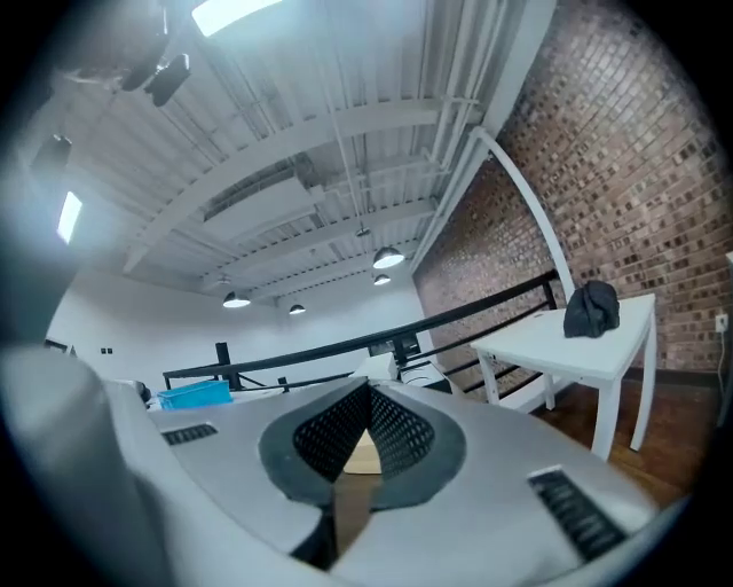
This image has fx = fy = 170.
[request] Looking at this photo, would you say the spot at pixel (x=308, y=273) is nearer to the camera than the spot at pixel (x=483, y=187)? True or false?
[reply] false
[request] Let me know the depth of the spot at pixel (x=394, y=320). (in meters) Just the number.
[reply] 5.20
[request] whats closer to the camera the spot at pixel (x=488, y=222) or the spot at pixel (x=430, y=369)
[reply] spot at pixel (x=430, y=369)
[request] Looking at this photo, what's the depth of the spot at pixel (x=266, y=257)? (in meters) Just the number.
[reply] 3.20
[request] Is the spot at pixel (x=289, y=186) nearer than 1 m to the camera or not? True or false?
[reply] false
